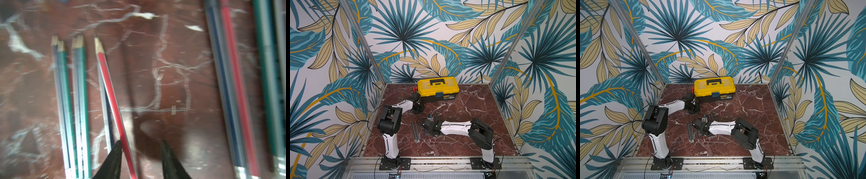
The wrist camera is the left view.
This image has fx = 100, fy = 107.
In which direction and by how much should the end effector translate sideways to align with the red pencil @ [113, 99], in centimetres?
For the red pencil @ [113, 99]: 3.2 cm to the left.
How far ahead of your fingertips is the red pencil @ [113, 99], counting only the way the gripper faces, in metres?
Looks like 0.034 m.
